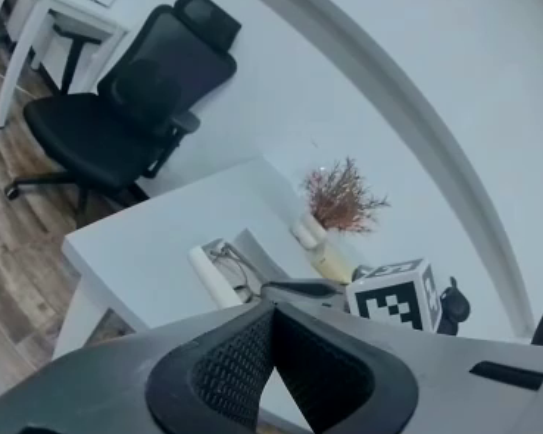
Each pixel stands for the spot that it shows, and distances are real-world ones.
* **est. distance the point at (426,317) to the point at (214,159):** 44 inches
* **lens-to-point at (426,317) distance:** 6 inches
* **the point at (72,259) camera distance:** 7 inches
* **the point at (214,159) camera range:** 44 inches
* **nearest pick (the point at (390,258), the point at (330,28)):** The point at (330,28)
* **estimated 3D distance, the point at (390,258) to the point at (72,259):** 53 inches
